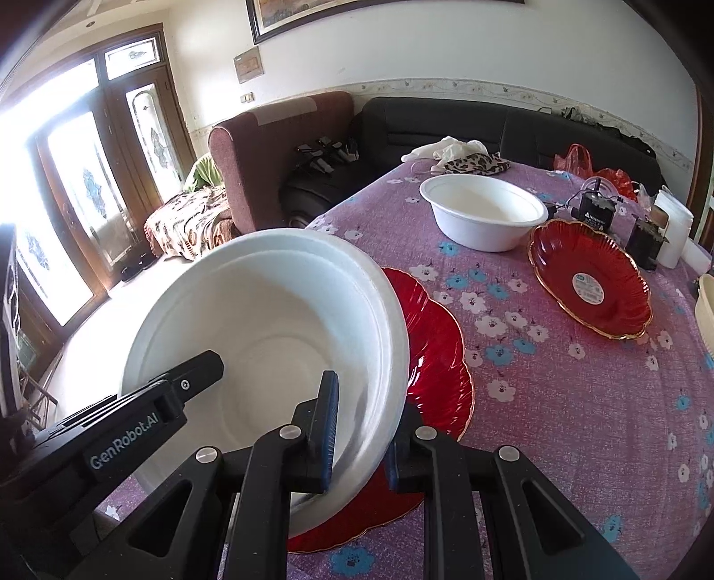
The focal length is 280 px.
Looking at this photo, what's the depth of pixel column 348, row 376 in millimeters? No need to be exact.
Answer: It's roughly 137 millimeters from the lens.
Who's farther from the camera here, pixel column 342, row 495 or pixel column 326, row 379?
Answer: Probably pixel column 326, row 379.
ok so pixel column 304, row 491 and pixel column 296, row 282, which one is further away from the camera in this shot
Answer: Pixel column 296, row 282 is farther.
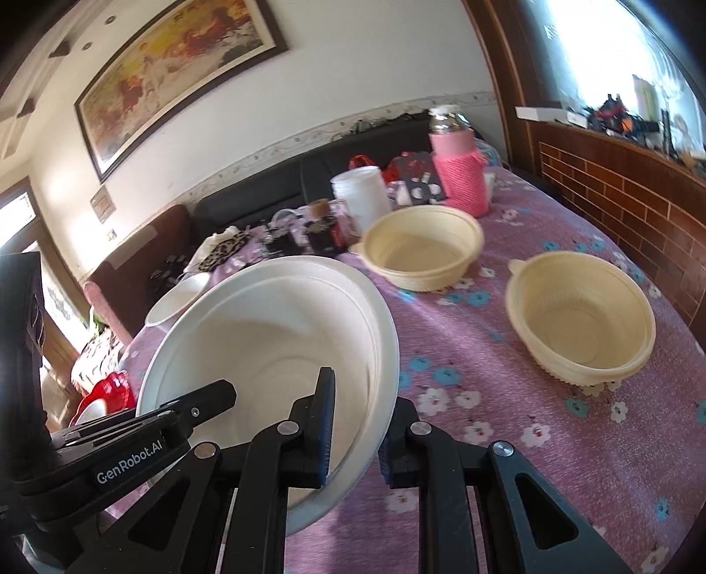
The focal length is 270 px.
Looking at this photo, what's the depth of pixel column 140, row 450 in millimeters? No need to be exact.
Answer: It's roughly 62 millimeters from the lens.
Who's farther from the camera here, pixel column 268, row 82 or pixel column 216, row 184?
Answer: Probably pixel column 216, row 184.
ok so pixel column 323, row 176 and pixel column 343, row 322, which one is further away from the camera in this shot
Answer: Pixel column 323, row 176 is farther.
